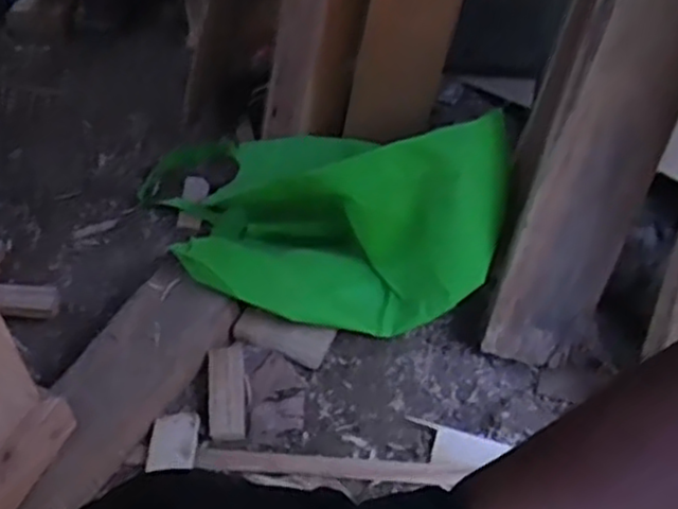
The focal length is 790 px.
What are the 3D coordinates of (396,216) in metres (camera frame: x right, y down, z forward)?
(0.073, -0.048, 1.002)

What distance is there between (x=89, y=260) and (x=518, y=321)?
61.0 centimetres

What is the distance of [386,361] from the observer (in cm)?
103.9

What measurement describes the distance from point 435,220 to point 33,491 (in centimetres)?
55.6

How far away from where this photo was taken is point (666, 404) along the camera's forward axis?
313mm

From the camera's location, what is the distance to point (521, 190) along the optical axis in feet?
3.747

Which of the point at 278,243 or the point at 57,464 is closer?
the point at 57,464

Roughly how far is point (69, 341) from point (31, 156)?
471 millimetres

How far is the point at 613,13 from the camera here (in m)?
0.923

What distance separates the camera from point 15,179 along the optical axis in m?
1.287

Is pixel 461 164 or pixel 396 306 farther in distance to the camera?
pixel 396 306

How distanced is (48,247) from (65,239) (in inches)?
1.08

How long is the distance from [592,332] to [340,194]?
0.373 metres

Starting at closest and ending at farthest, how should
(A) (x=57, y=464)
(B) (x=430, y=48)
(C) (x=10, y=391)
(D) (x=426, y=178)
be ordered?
(C) (x=10, y=391) → (A) (x=57, y=464) → (D) (x=426, y=178) → (B) (x=430, y=48)

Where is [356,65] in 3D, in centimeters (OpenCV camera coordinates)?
(2.5, -27.6, 115.2)

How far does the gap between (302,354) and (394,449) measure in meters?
0.170

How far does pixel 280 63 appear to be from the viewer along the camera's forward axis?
122.3 cm

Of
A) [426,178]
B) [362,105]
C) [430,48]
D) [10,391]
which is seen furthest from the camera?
[362,105]

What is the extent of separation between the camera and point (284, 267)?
3.323 feet

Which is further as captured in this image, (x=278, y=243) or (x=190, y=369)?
(x=278, y=243)

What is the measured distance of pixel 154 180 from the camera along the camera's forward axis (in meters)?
1.270

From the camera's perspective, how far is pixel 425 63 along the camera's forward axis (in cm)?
109.5

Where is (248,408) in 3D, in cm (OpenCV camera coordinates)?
(-11.1, 18.8, 96.1)
